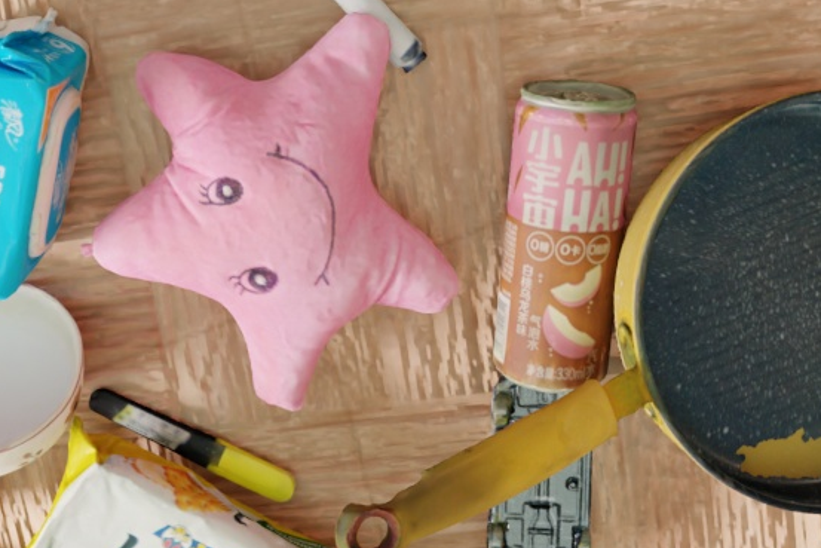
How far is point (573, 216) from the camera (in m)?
0.64
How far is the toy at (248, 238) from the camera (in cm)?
67.8
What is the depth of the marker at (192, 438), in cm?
75.2
